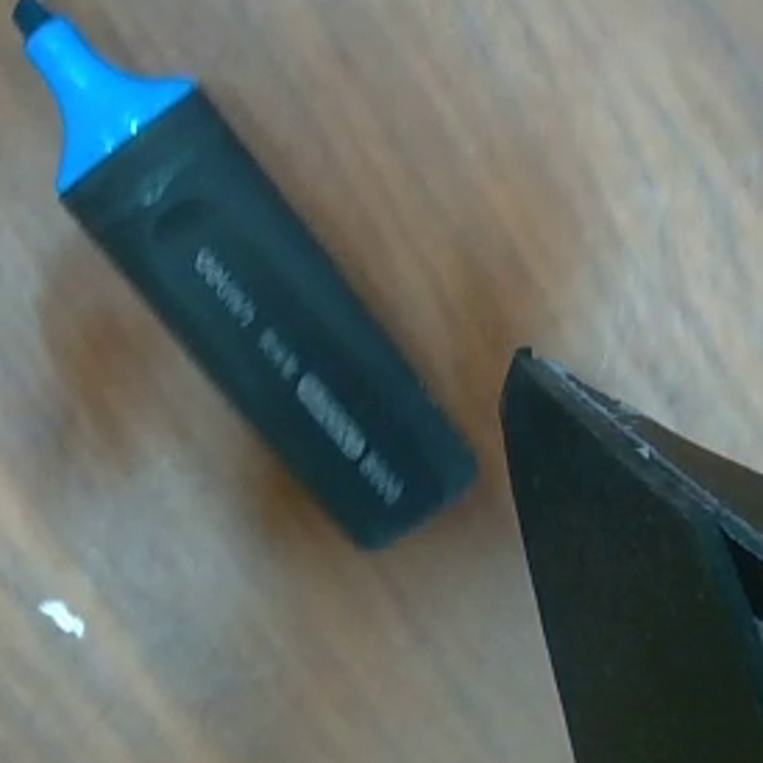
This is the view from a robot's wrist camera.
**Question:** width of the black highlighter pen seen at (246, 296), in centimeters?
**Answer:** 2.6 centimeters.

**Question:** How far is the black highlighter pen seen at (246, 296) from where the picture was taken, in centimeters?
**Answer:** 16.1 centimeters.

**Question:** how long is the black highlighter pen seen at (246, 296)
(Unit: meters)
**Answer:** 0.100 meters.

